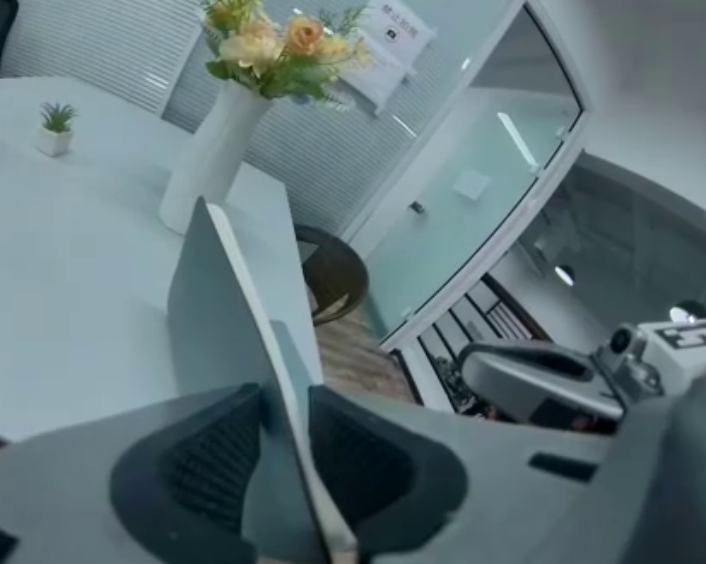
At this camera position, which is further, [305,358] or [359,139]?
[359,139]

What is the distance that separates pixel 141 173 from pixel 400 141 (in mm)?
1141

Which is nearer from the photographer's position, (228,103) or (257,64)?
(257,64)

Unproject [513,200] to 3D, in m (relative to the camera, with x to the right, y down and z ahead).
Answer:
(1.124, -0.525, 1.670)

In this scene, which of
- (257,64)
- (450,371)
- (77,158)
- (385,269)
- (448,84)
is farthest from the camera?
(385,269)

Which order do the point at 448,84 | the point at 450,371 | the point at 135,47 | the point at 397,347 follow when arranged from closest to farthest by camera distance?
1. the point at 135,47
2. the point at 448,84
3. the point at 450,371
4. the point at 397,347

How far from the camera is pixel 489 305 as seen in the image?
6.261ft

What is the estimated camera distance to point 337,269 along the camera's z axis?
1.113 m

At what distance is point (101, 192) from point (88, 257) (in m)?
0.154

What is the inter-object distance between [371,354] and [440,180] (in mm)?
1606

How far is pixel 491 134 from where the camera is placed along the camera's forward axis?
6.372ft

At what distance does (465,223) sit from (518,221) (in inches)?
15.17

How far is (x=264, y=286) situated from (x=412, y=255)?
6.507ft

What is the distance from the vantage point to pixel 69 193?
201mm

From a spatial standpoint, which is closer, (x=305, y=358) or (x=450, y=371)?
(x=305, y=358)

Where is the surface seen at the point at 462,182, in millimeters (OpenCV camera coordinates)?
(932, -801, 2053)

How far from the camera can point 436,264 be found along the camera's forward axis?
2.025m

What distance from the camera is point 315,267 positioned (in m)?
1.155

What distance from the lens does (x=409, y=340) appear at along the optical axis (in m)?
2.140

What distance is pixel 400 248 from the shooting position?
7.786 ft

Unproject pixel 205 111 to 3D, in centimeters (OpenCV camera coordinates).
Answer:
(-59.1, -72.9, 82.9)

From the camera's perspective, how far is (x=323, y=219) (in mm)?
1292

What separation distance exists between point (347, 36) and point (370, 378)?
176.1cm
